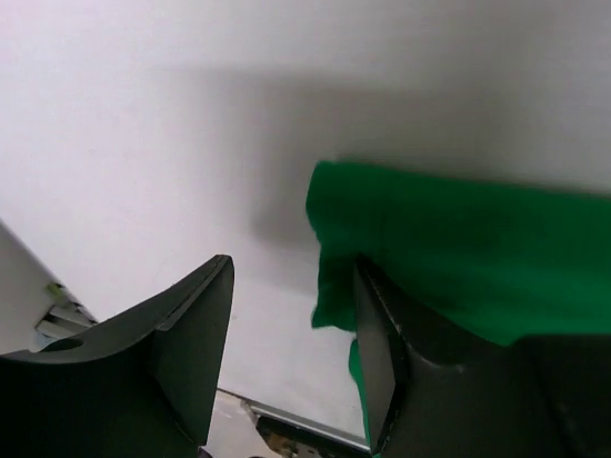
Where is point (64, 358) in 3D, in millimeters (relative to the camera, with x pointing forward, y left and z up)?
(61, 34, -18)

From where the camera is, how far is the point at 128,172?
0.171 m

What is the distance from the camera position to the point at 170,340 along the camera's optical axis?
0.284 ft

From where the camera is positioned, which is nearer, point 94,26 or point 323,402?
point 94,26

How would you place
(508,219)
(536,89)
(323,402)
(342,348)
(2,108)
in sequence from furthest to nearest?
(323,402)
(342,348)
(2,108)
(508,219)
(536,89)

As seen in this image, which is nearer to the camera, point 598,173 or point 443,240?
point 598,173

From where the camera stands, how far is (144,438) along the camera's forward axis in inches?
2.95

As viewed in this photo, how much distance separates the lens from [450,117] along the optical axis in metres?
0.101

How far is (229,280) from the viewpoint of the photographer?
147 millimetres

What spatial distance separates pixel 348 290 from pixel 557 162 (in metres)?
0.082

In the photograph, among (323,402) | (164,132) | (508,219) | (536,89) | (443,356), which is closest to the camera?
(443,356)

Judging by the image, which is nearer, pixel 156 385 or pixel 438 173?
pixel 156 385

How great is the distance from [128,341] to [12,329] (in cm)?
44.1

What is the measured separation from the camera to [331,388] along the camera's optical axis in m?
0.263

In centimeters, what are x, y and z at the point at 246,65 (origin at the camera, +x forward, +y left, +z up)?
(11.1, 1.5, 4.2)

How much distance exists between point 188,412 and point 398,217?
0.074 metres

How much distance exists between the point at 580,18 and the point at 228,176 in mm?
107

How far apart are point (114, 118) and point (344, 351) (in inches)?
5.82

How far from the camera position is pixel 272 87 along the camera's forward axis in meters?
0.114

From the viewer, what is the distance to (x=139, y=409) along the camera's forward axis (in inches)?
2.84

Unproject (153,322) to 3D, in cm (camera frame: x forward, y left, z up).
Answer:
(8.8, 3.1, -1.9)

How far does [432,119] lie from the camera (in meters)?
0.103

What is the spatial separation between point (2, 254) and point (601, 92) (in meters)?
0.462
